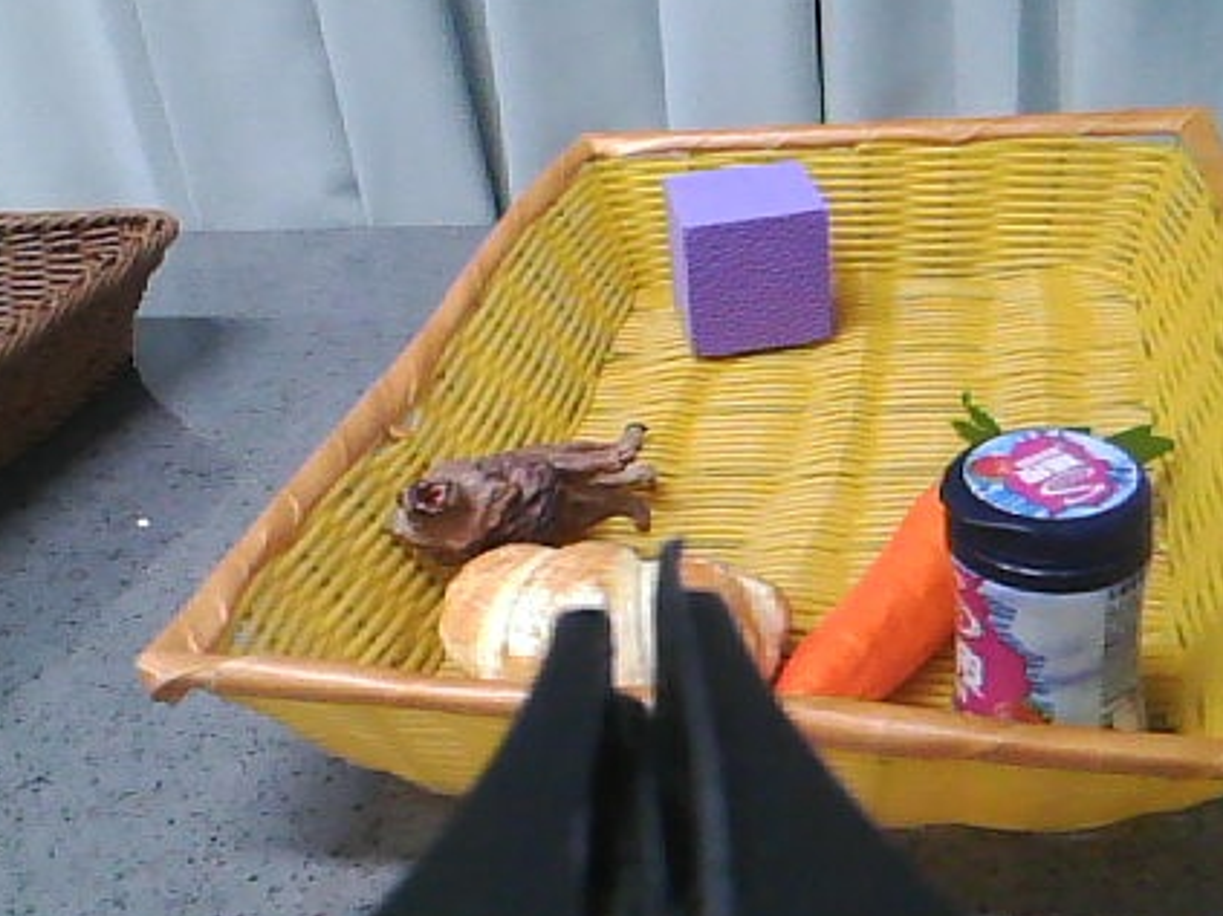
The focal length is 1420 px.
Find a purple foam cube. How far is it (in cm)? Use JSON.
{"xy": [753, 238], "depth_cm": 56.8}
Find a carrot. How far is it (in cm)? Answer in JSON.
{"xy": [894, 616], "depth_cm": 38.3}
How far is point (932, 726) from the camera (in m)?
0.30
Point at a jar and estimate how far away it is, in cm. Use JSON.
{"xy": [1048, 507], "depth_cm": 33.1}
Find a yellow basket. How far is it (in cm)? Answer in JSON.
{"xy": [1062, 267], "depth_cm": 62.7}
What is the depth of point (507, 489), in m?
0.43
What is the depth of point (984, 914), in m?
0.33
